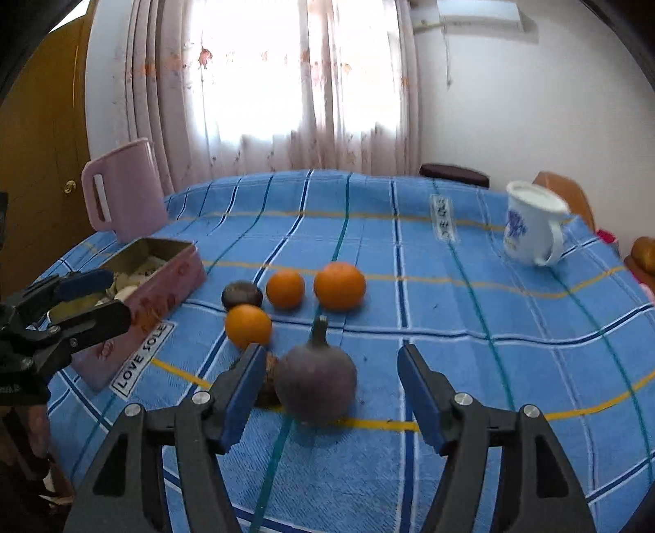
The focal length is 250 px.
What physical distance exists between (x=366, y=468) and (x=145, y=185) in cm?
59.0

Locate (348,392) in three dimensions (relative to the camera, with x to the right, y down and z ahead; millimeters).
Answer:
(10, 60, 127)

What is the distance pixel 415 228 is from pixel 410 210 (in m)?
0.038

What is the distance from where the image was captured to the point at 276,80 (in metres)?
1.016

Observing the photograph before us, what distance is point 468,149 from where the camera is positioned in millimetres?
1870

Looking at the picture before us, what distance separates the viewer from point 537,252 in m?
0.253

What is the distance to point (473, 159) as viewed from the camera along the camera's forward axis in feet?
6.171

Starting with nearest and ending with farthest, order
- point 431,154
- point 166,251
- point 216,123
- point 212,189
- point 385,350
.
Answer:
point 385,350, point 166,251, point 212,189, point 216,123, point 431,154

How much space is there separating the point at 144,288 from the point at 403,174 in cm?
231.4

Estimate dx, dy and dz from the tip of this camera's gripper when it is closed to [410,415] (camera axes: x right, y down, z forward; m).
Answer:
(0.049, 0.047, 0.007)

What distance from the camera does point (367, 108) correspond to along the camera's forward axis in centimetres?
155.8

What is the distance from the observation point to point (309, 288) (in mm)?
253

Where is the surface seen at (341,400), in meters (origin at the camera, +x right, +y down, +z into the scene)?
(0.006, 0.063, 0.125)

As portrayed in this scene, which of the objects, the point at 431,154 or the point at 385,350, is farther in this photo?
the point at 431,154

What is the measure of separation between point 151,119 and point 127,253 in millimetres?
883

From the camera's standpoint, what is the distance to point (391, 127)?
1782mm

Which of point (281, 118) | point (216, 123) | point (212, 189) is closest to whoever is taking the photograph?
point (212, 189)

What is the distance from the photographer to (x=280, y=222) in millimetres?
396

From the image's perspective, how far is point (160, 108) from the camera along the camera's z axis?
70.1 cm

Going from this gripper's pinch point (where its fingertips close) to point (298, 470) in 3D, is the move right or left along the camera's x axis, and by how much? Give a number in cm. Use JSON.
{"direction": "left", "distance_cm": 1.9}

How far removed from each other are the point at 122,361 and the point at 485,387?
12.16 inches

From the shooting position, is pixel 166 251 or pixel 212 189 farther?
pixel 212 189

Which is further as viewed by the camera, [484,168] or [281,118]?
[484,168]

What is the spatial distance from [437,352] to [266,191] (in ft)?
1.328

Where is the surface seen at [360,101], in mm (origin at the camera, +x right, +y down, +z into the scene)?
(219, -1314, 1474)

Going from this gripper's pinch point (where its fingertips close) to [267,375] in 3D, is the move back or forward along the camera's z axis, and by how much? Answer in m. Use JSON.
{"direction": "forward", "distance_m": 0.020}

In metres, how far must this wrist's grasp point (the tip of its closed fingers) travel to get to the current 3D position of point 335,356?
0.005
